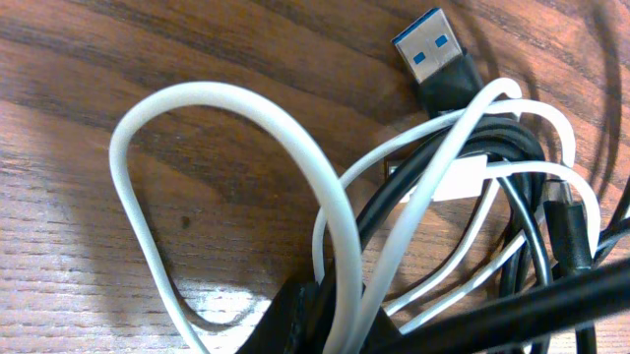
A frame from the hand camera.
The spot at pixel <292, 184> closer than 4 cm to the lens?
nope

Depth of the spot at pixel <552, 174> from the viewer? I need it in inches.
3.9 in

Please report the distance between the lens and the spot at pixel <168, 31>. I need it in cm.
6.4 cm

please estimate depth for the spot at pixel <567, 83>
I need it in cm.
9.7 cm

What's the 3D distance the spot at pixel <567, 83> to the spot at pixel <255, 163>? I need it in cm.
9.8 cm

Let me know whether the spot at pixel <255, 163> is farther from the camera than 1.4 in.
yep

